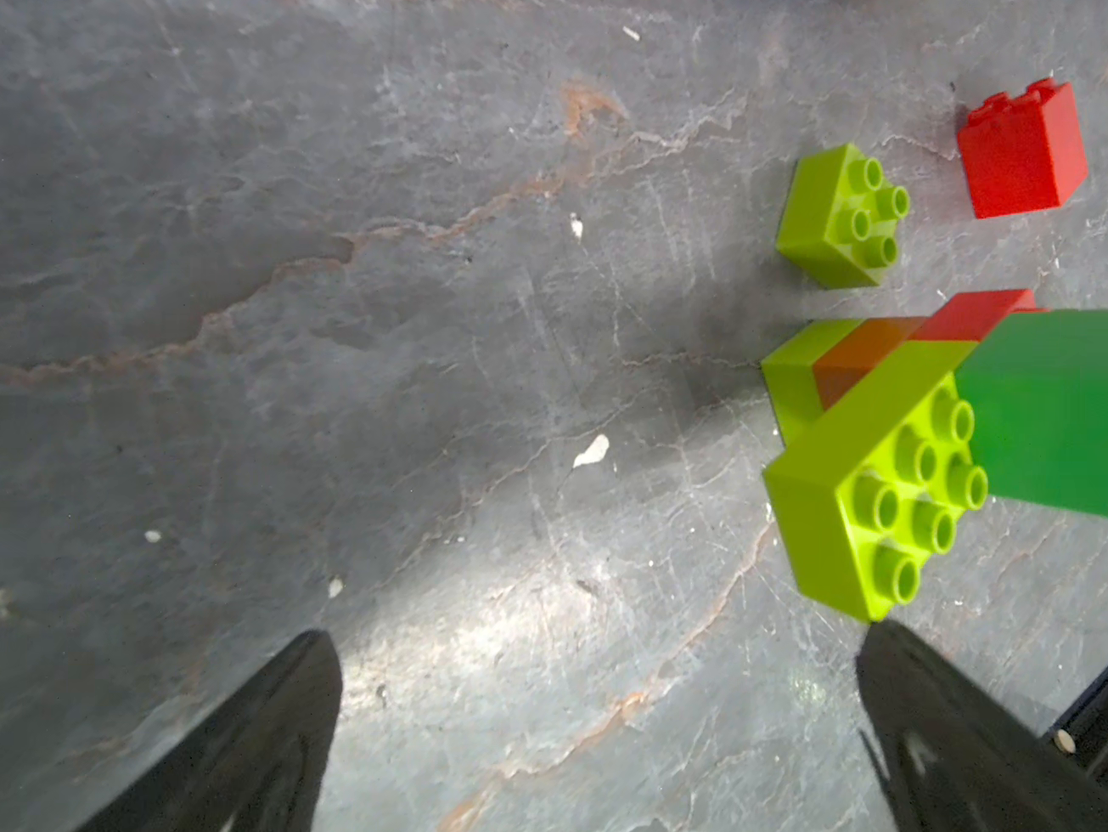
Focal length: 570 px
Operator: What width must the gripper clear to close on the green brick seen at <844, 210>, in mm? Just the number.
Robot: 36
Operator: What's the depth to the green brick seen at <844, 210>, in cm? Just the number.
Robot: 17.3
